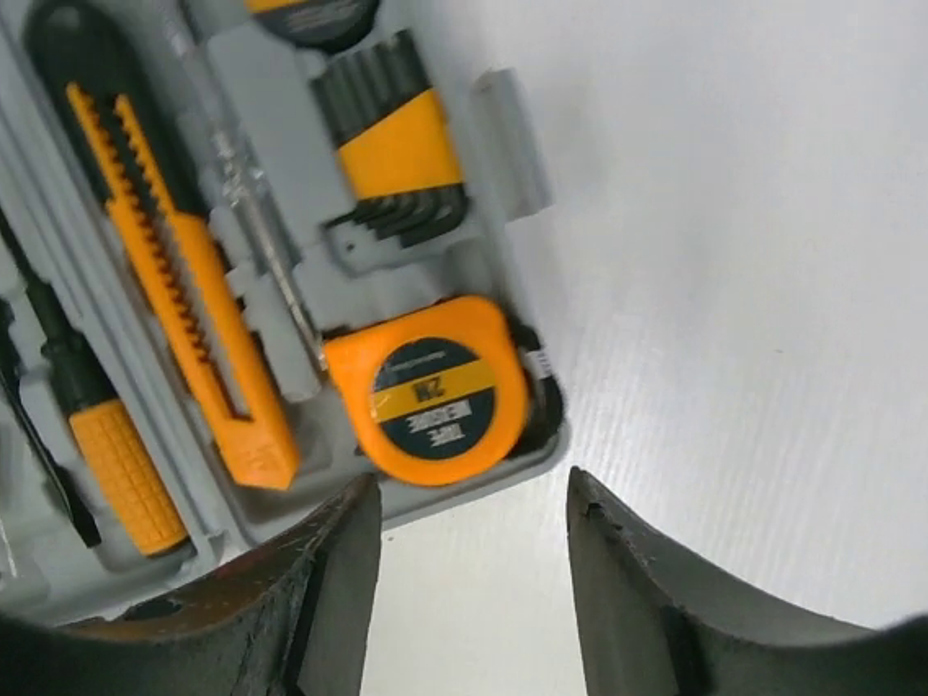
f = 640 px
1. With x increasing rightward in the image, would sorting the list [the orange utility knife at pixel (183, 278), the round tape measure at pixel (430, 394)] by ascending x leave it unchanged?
yes
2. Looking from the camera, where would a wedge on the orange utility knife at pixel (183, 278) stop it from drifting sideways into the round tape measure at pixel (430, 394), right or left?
right
